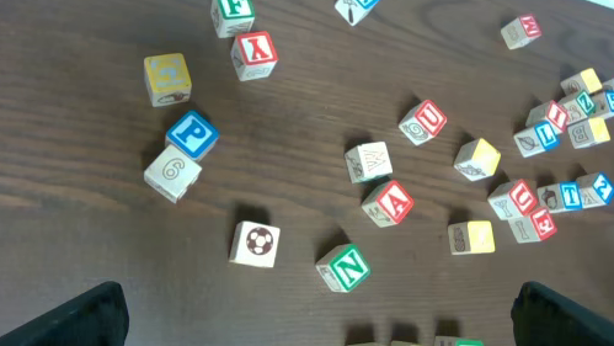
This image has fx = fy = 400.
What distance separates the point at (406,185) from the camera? 40.2 cm
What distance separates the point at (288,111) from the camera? 37.7 cm
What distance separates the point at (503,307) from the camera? 40.8 cm
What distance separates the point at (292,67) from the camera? 39.0 cm
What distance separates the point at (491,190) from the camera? 43.9 cm
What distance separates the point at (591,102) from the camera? 49.3 cm
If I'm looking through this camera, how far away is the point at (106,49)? 33.2 cm
